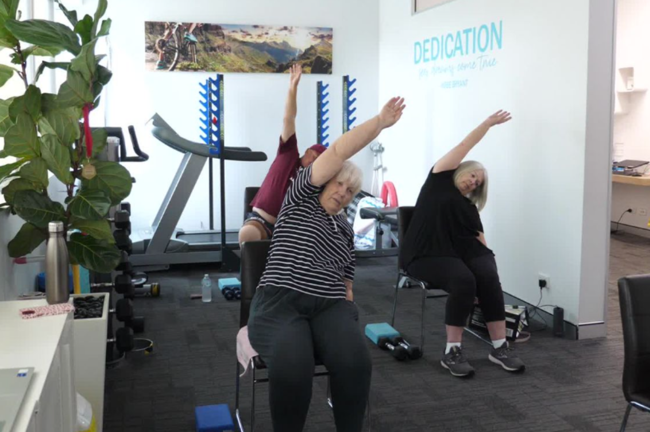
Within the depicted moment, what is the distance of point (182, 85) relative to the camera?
6.31 metres

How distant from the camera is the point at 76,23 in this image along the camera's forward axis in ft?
8.07

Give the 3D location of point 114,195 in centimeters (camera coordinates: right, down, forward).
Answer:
(-82, -8, 259)

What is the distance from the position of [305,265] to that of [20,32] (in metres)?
1.23

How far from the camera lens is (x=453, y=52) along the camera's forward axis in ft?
16.7

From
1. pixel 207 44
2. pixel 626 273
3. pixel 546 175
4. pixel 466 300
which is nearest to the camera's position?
pixel 466 300

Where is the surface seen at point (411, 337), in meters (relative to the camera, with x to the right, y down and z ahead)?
(0.50, 0.70, 3.83)

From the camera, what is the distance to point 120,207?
4449mm

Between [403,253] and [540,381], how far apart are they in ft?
3.09

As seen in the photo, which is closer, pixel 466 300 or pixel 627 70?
pixel 466 300

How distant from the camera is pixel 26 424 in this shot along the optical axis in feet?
3.79

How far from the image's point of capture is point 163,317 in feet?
13.9

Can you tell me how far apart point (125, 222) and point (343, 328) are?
1.59 meters

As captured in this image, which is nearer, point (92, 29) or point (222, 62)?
point (92, 29)

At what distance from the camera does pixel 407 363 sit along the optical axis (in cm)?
344

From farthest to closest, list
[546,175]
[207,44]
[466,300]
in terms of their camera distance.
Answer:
1. [207,44]
2. [546,175]
3. [466,300]

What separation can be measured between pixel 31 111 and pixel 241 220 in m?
4.46

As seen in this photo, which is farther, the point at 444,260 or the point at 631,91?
the point at 631,91

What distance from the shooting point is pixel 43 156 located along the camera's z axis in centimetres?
240

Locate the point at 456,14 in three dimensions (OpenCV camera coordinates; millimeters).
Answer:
(988, -1507, 5000)

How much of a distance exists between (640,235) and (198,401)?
5.64 meters

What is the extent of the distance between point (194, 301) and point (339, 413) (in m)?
2.54

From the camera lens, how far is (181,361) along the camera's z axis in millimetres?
3443
